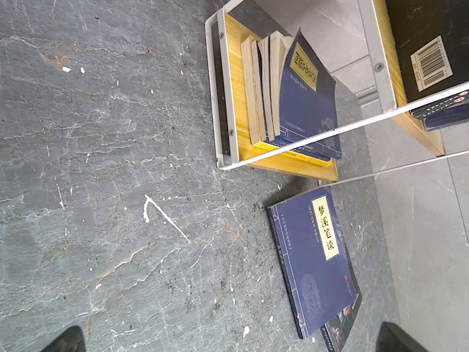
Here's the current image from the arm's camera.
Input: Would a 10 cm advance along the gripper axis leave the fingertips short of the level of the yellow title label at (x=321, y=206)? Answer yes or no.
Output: yes
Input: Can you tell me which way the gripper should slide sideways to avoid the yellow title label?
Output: left
